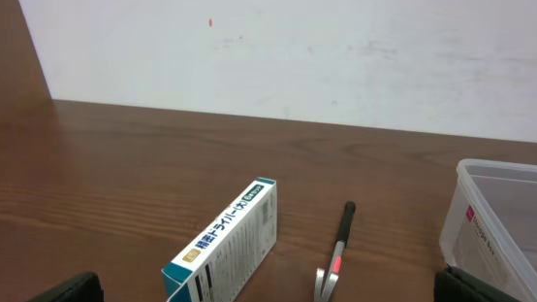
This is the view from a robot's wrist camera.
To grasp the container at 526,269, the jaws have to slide right.
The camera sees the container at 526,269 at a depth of 19.3cm.
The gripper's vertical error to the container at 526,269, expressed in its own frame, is 6.6cm down.
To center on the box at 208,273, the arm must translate left.
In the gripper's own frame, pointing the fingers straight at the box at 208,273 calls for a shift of 4.9cm left and 9.2cm down.
